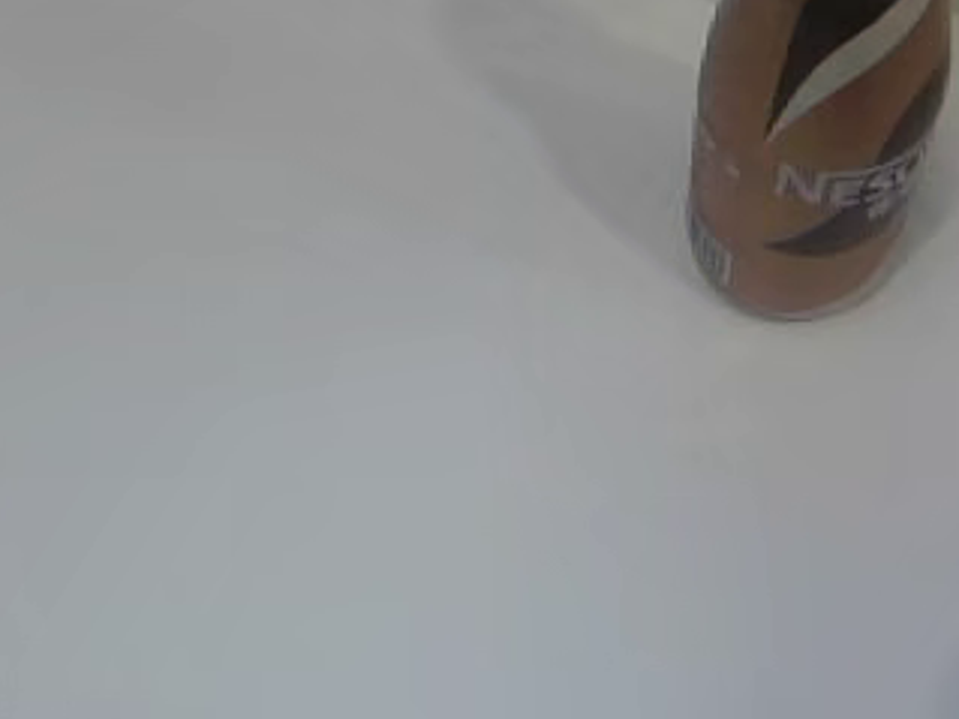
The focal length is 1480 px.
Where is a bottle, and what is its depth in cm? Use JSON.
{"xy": [822, 142], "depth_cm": 33.4}
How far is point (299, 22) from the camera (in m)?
0.435
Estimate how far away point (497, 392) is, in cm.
39.1
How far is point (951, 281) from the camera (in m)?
0.412
